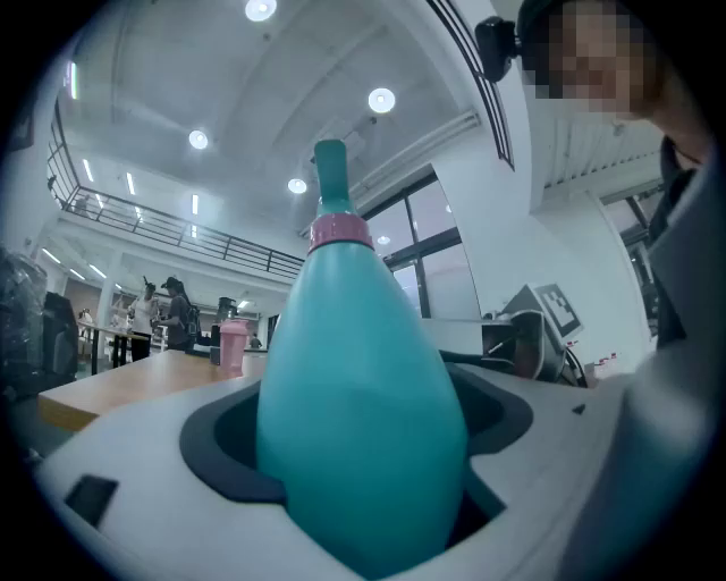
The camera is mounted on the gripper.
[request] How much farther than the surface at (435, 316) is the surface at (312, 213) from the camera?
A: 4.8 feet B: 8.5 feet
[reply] B: 8.5 feet
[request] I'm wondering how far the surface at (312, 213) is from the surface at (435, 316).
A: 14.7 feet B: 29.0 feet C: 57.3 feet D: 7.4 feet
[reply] A: 14.7 feet
